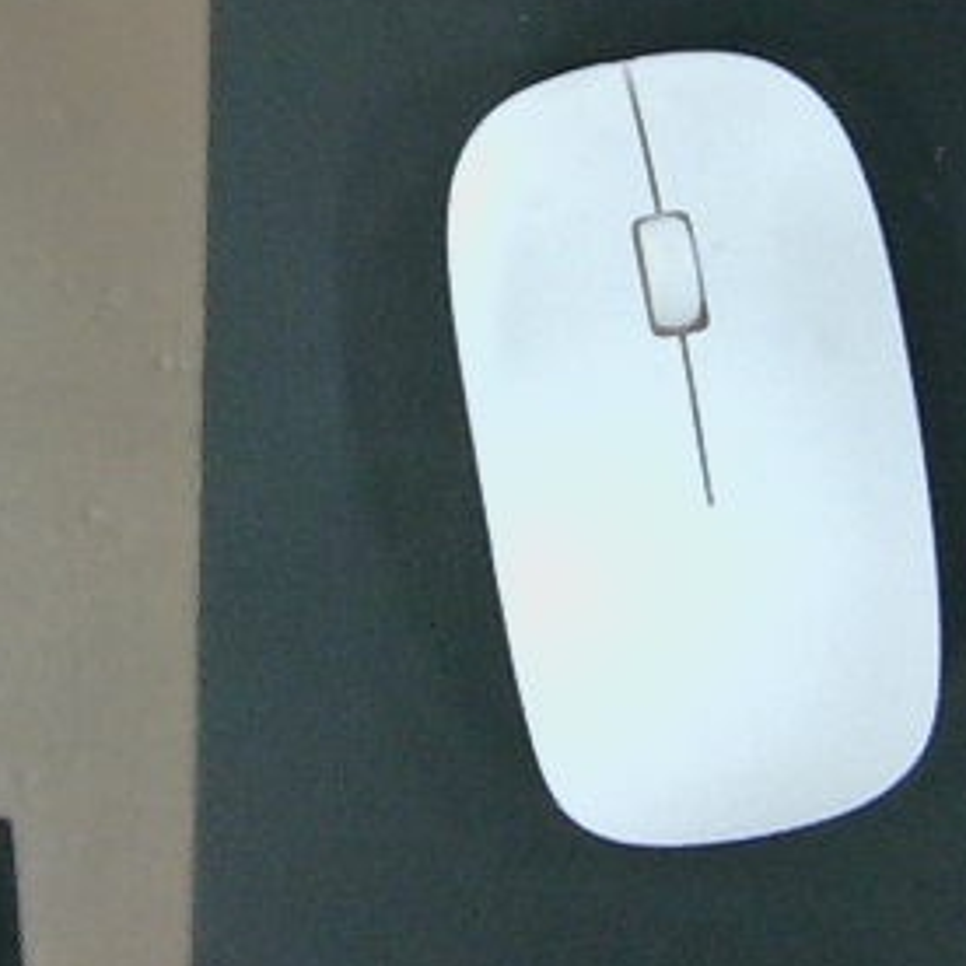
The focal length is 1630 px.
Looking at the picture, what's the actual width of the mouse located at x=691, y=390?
5.8 cm
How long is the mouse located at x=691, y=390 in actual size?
11.1 cm
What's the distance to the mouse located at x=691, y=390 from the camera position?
20.9 cm
